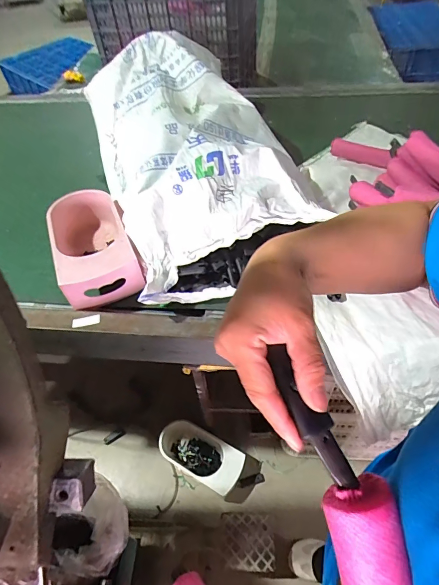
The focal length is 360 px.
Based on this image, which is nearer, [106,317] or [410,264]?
[410,264]

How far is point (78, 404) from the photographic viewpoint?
143.6 centimetres

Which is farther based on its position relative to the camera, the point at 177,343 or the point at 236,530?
the point at 236,530

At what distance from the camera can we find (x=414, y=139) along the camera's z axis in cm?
77.4

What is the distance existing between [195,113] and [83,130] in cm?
34.8

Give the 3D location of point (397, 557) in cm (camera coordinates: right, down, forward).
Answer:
(10.6, 15.7, 21.4)

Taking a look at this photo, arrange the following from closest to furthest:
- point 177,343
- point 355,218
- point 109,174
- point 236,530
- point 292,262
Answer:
point 292,262 < point 355,218 < point 177,343 < point 109,174 < point 236,530

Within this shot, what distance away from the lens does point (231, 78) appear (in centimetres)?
154.7

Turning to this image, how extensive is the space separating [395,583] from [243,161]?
698 mm

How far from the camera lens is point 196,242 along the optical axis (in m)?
0.70

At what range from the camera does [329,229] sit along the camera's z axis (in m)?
0.32

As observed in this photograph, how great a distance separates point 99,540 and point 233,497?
84.6 cm

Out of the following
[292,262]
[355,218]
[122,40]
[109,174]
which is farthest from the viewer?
[122,40]

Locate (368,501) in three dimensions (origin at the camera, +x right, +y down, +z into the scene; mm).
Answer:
(91, 127, 220)

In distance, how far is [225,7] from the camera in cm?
125.6

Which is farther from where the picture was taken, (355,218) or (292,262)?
(355,218)

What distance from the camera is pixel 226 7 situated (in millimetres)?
1257

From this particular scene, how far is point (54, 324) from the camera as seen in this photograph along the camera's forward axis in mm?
681

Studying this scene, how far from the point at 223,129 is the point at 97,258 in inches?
16.84

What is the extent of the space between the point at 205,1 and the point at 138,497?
5.629 feet

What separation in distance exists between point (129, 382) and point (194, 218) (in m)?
0.99

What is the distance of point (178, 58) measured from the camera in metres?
0.94

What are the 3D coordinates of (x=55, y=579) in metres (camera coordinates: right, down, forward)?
(-0.192, 0.337, 0.423)
